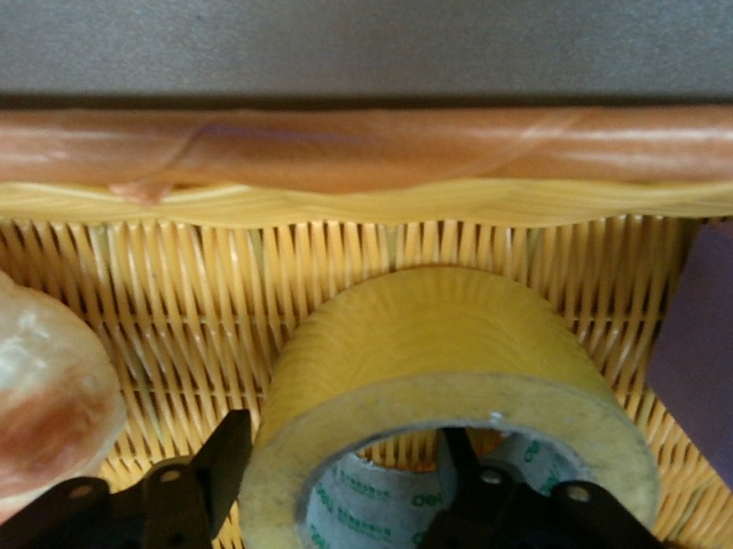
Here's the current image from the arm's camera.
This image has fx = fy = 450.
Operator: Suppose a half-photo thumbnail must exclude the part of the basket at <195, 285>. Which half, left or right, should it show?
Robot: right
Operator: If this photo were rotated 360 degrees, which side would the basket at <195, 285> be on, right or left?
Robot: left
